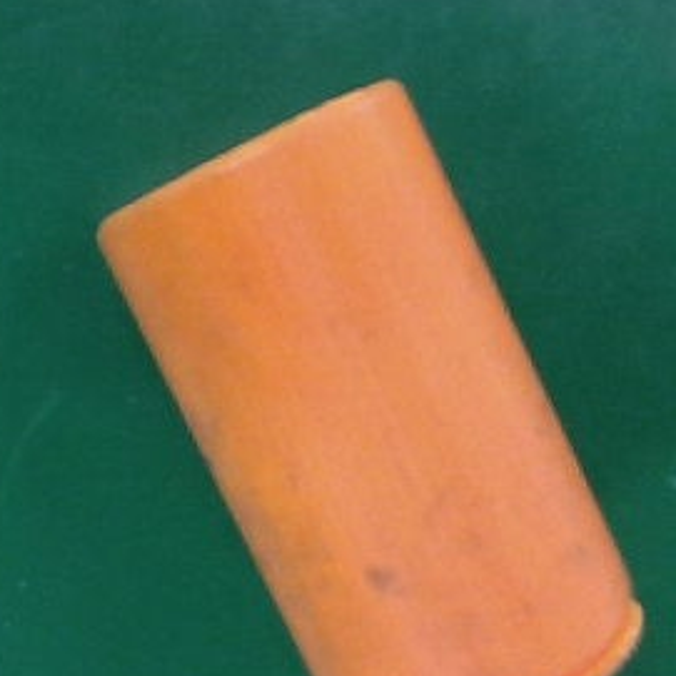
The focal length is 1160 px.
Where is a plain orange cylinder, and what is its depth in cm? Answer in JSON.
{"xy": [308, 285], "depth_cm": 14.9}
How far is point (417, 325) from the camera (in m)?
0.150
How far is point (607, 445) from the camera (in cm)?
17.7
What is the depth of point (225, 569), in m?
0.184
